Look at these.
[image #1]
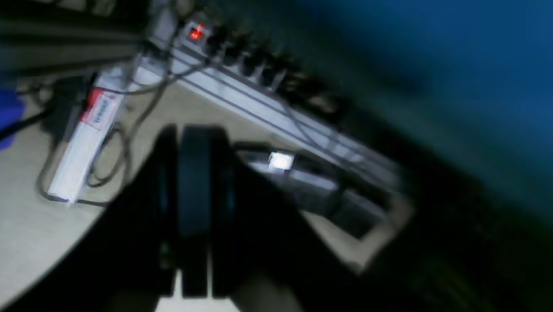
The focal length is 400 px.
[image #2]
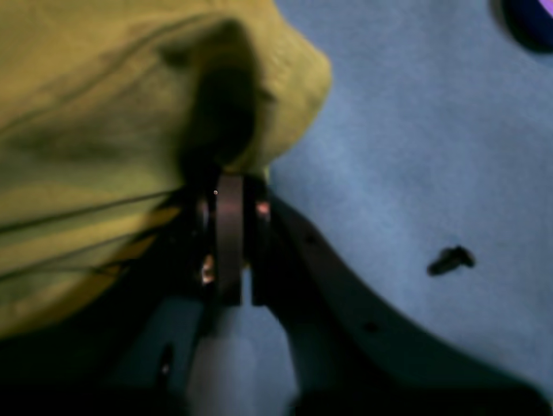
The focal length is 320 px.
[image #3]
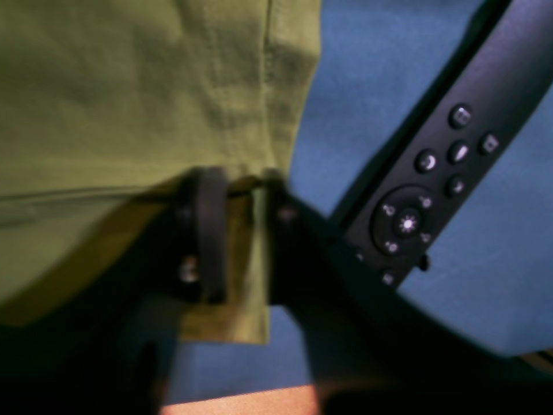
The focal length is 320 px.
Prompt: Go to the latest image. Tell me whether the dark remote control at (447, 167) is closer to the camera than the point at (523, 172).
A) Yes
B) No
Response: A

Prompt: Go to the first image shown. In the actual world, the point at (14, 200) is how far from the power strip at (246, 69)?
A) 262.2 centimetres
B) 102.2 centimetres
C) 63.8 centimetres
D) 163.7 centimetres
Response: C

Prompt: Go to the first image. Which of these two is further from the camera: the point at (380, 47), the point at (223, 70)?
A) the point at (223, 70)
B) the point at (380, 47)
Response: A

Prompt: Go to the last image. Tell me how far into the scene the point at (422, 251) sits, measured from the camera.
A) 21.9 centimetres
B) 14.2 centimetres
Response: B

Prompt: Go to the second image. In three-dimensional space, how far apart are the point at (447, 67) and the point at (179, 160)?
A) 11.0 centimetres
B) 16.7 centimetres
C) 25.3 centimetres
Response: A

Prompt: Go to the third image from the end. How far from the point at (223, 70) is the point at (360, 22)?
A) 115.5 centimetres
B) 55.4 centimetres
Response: B

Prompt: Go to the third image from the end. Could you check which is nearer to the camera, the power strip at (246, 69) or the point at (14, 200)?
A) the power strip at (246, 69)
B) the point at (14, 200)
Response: A

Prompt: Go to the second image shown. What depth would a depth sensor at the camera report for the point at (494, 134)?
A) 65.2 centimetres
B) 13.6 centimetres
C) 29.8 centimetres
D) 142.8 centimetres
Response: B

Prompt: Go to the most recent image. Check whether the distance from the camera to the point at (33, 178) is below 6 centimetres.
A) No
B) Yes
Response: A

